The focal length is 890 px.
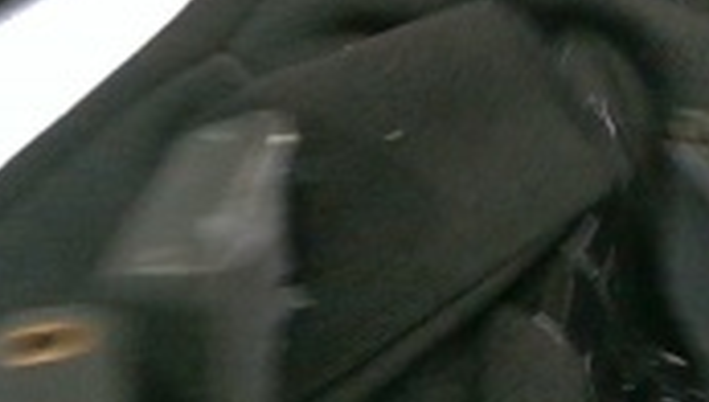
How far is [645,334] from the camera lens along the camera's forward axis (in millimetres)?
93

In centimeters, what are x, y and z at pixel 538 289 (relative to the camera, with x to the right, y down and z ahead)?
(2.0, 0.9, 9.5)

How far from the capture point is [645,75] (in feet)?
0.337

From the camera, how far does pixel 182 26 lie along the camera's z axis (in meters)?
0.110

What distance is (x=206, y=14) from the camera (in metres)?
0.111

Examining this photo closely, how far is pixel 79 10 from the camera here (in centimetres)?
13.0

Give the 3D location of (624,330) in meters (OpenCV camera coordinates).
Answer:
(0.029, 0.014, 0.094)

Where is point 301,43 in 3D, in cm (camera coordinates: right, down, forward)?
(-0.6, -1.9, 10.8)

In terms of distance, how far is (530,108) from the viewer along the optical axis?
0.331 ft

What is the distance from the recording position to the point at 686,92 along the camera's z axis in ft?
0.330

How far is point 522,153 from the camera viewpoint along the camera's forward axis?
9.9cm

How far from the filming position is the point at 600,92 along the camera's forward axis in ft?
0.334
